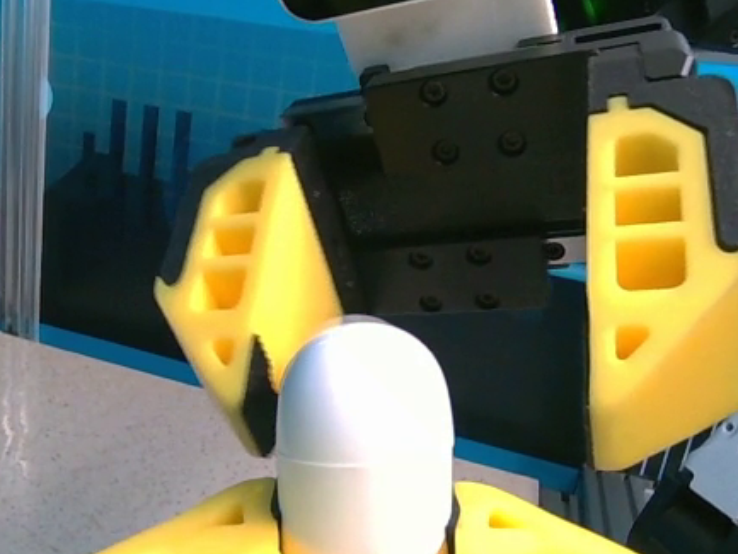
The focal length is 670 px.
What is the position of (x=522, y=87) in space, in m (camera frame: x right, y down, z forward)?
(0.034, -0.042, 0.147)

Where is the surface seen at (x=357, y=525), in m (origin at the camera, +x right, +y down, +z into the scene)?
(-0.001, 0.026, 0.070)

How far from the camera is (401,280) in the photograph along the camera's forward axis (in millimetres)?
185

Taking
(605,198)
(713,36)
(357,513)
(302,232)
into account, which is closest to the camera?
(357,513)

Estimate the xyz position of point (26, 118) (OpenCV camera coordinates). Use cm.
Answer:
(-41.6, -19.3, 79.7)

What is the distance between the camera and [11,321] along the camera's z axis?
2.795 feet

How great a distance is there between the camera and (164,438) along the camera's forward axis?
0.637m

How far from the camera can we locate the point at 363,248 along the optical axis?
0.601 feet

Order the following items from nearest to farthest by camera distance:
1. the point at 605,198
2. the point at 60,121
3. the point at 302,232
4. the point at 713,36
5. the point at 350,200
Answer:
the point at 605,198, the point at 302,232, the point at 350,200, the point at 713,36, the point at 60,121

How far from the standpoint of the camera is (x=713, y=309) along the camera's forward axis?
3.88 inches

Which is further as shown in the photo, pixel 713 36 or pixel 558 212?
pixel 713 36

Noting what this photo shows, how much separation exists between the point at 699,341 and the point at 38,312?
909 mm

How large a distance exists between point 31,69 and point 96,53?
0.270ft

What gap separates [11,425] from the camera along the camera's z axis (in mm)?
614

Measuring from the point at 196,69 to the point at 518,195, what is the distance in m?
0.666

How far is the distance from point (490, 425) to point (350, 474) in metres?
0.703

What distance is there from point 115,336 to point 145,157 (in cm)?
23.8

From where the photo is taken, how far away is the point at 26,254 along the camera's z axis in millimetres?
838

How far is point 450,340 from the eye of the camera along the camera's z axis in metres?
0.738

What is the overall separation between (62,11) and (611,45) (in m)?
0.803

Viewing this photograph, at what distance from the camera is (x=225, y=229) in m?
0.140

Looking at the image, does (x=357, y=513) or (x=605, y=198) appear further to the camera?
(x=605, y=198)

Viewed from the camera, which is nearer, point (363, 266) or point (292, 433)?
point (292, 433)
